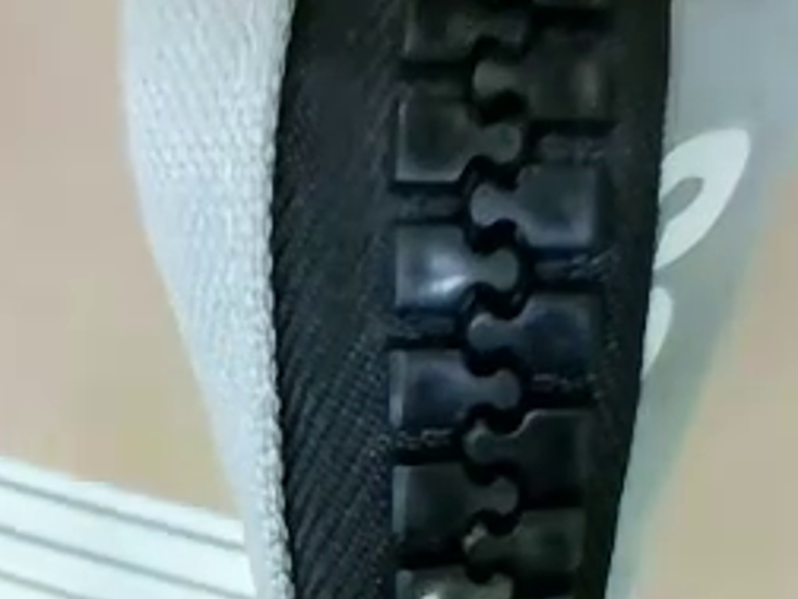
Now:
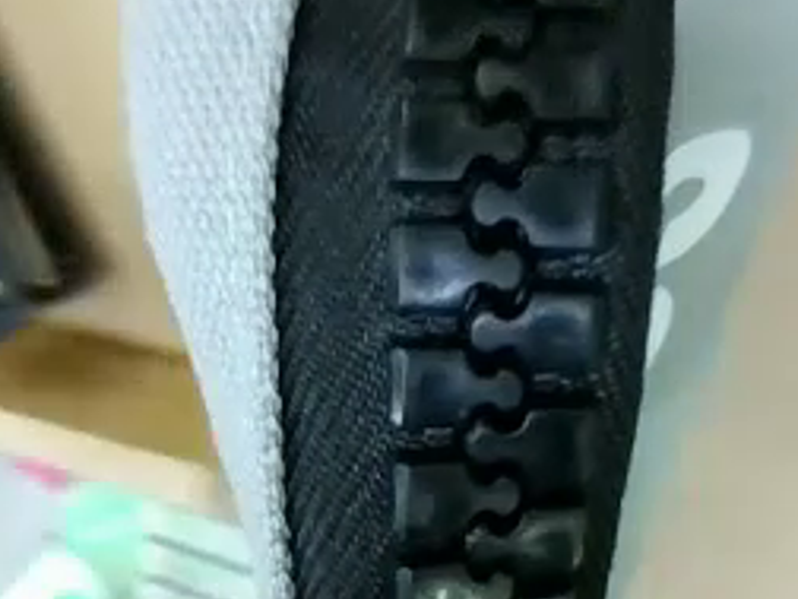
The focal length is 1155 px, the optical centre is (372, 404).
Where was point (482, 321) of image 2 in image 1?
moved
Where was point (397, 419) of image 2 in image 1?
moved
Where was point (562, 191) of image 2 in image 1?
moved
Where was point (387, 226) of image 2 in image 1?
moved
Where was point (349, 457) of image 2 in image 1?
on the gripper
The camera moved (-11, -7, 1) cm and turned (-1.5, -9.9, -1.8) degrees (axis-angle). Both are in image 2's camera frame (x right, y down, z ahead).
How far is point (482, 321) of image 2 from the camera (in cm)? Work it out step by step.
In image 1: it moved, so can't triangulate
Depth ≈ 8.0 cm
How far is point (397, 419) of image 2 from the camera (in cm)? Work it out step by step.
In image 1: it moved, so can't triangulate
Depth ≈ 8.2 cm
